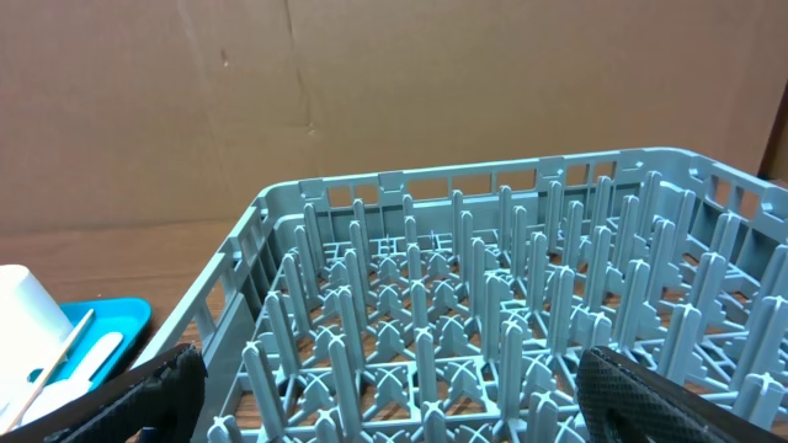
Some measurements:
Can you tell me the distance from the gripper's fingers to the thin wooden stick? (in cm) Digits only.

39.9

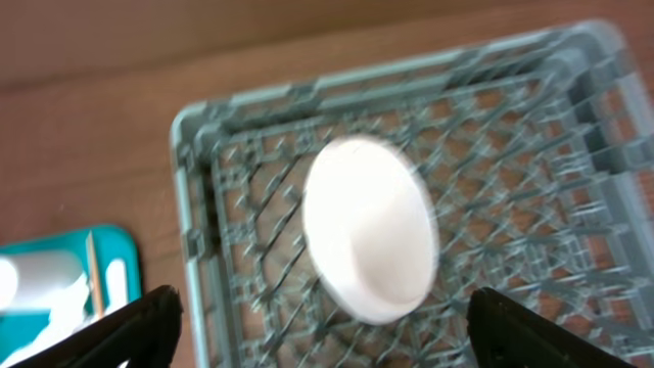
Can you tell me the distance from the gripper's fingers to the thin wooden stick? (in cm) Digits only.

44.2

